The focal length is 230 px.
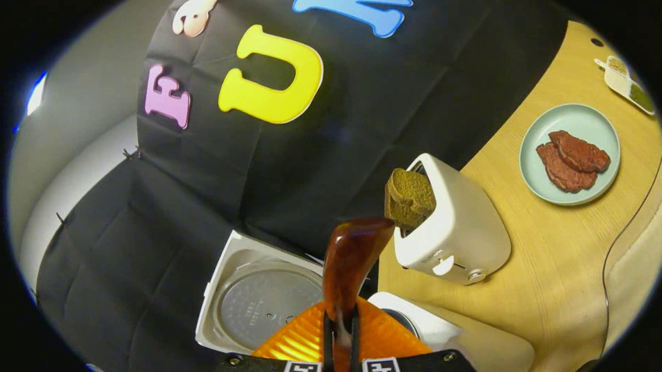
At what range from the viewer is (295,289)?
30.0cm

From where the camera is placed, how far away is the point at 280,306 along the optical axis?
11.36 inches

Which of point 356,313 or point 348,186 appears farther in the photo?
point 348,186

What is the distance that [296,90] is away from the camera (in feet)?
1.901

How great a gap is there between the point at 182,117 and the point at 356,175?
727 mm

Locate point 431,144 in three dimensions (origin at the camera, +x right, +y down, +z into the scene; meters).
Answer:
(0.287, -0.139, 0.590)

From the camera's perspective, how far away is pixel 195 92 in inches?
25.33

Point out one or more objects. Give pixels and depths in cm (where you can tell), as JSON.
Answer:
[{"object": "small seasoning dish", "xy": [626, 81]}, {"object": "cooker lid", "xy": [260, 306], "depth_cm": 27.9}, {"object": "spoon", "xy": [352, 259], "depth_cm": 9.0}, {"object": "white toaster", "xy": [459, 235], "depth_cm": 24.7}, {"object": "pale green plate", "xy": [539, 124]}, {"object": "bread slice", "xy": [410, 197], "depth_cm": 32.2}]

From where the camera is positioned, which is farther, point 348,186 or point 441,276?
point 348,186

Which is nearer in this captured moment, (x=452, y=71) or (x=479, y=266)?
(x=479, y=266)

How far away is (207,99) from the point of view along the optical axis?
0.649 m

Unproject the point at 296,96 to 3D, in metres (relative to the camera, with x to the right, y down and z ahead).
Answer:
(-0.100, -0.290, 0.590)

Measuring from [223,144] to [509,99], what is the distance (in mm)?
938

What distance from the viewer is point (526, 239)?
10.01 inches

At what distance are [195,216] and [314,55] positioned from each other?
97.8 centimetres

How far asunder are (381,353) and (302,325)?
0.045 metres

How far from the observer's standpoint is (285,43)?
496 mm

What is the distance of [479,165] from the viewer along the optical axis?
47.4cm
